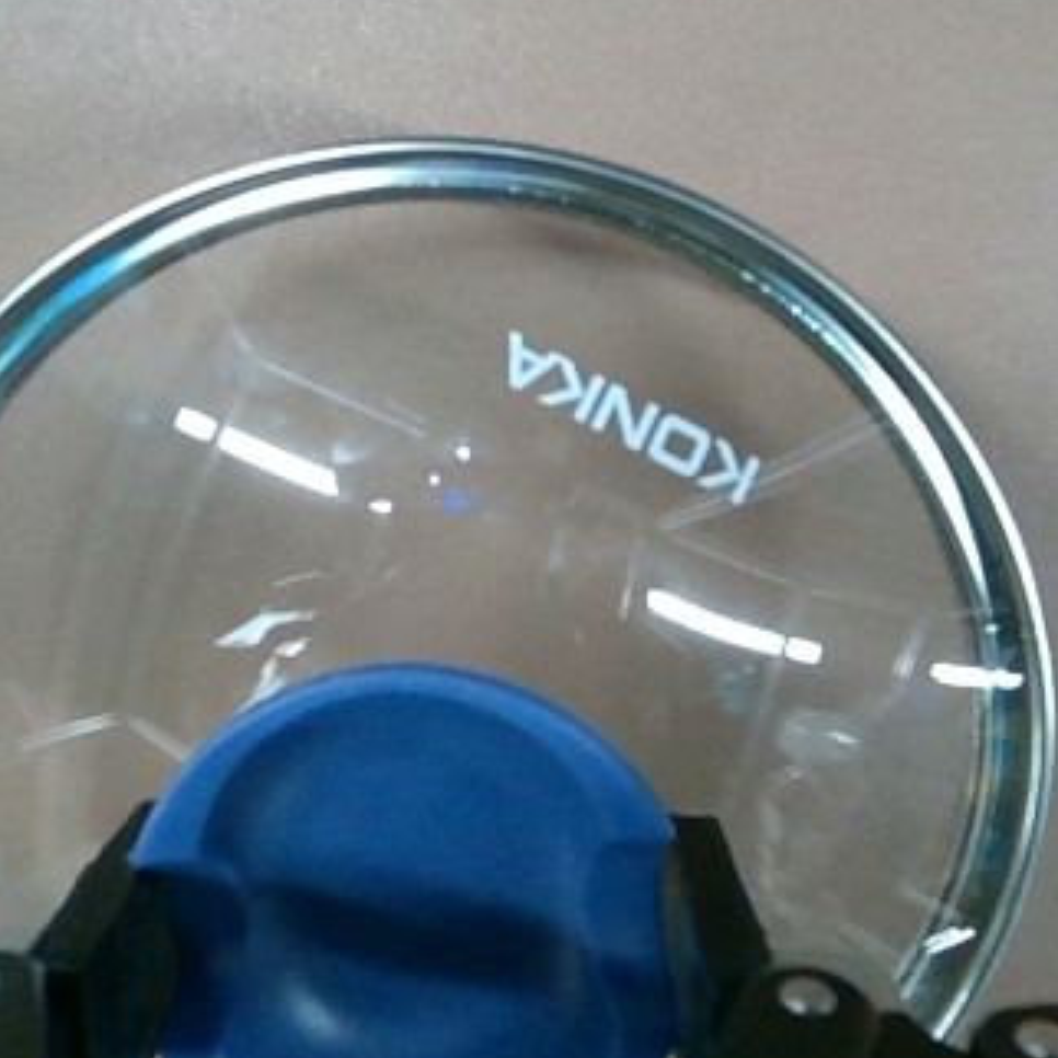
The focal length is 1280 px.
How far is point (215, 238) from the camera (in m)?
0.168
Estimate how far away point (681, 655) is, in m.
0.205
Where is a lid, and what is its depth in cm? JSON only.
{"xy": [428, 471], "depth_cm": 20.4}
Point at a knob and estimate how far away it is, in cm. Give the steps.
Position in the image: (409, 921)
Edge pixels: (177, 961), (666, 901)
Span in the image = sqrt((666 - 177)^2 + (961 - 901)^2) = 493 px
Real span: about 5.1 cm
Distance = focal length * real span / span in the image = 1280 * 5.1 / 493 = 13.2 cm
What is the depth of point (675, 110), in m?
0.217
